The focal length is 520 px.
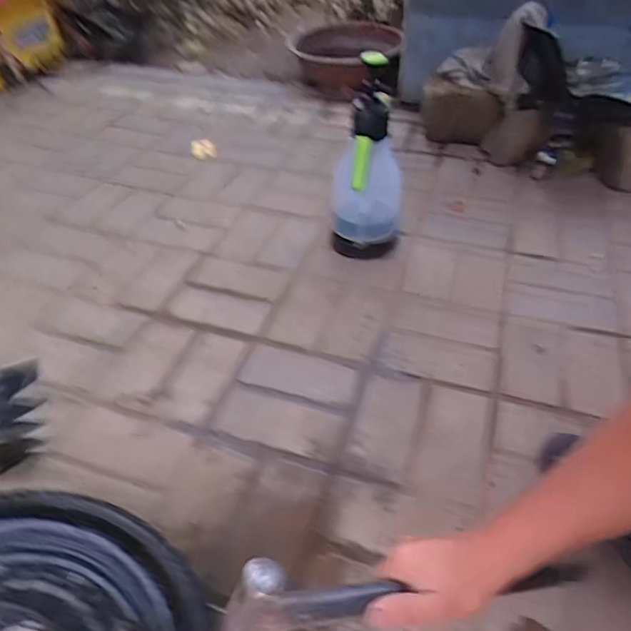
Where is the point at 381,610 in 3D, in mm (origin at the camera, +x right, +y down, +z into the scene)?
(51, 227, 403)

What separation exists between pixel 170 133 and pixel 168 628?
1.200 m

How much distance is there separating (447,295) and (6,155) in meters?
1.141

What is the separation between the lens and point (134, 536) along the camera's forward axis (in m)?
0.495

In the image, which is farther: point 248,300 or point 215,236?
point 215,236

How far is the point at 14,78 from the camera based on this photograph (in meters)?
1.580

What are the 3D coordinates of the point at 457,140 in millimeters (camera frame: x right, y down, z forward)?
(367, -452, 1351)

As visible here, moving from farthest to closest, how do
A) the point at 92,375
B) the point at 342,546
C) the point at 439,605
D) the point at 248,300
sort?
the point at 248,300
the point at 92,375
the point at 342,546
the point at 439,605

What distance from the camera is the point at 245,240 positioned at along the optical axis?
1109 mm

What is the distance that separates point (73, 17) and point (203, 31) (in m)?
0.458

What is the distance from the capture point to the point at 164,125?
1.389 meters

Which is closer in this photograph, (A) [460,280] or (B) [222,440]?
(B) [222,440]

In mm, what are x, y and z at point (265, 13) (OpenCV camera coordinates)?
(-190, -1153, 2004)

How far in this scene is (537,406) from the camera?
0.783 metres

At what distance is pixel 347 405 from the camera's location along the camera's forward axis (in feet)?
2.616

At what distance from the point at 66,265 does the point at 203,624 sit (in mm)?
762

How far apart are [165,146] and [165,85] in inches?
17.05

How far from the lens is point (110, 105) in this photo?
1525mm

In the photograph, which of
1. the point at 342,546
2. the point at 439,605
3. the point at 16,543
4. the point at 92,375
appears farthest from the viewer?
the point at 92,375

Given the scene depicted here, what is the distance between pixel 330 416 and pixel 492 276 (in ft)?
1.484

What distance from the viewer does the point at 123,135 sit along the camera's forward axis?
1345mm

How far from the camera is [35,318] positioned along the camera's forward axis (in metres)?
0.897
